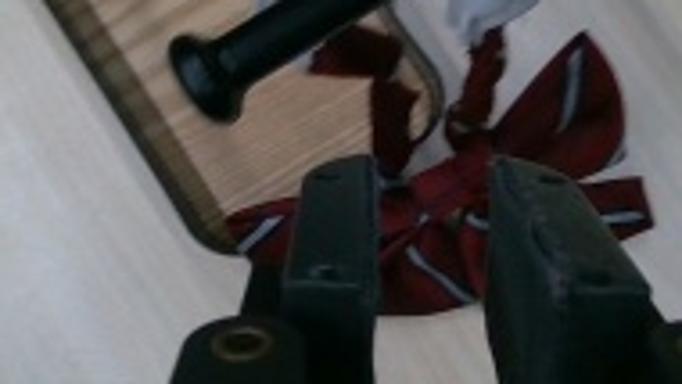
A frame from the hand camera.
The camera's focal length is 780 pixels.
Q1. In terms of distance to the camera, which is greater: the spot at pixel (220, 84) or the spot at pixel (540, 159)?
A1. the spot at pixel (540, 159)

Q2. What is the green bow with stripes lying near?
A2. The bow is dark red, not green.

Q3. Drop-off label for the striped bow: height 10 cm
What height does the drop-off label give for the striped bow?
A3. 10 cm

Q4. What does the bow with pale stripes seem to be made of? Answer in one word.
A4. Fabric

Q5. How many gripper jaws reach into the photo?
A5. There are two gripper jaws.

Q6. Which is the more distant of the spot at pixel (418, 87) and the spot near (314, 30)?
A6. the spot at pixel (418, 87)

